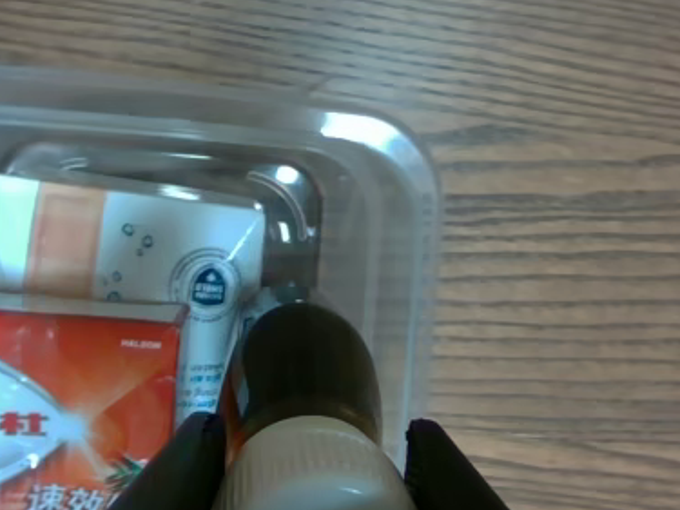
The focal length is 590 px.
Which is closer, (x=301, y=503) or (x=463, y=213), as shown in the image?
(x=301, y=503)

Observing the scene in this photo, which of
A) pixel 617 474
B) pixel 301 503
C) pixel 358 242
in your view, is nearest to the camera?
pixel 301 503

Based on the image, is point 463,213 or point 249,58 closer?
point 249,58

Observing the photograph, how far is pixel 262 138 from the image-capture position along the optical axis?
0.677 ft

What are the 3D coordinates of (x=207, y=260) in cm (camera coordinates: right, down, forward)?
(-3.8, 0.1, 16.6)

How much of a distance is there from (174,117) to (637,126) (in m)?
0.172

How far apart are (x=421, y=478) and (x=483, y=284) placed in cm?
15.7

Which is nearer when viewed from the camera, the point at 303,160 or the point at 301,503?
the point at 301,503

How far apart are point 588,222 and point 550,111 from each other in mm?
45

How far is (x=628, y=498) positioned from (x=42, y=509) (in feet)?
0.749

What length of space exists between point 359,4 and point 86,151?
0.108 metres

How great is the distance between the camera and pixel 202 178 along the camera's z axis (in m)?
0.203

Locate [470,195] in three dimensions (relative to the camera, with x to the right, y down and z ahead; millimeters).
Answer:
(48, -23, 223)

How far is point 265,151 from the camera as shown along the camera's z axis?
0.679 ft

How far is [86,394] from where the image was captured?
143 mm

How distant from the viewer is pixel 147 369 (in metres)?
0.145

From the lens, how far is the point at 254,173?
0.672 feet

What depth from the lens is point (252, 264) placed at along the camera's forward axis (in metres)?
0.170

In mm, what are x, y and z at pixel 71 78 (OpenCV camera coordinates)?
(-92, -60, 195)

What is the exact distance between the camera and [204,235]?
0.166 meters

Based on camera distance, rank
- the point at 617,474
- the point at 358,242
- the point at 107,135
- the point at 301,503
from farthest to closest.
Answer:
the point at 617,474 > the point at 358,242 > the point at 107,135 > the point at 301,503

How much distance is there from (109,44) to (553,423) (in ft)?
0.729

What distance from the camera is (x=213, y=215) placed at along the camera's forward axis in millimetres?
166
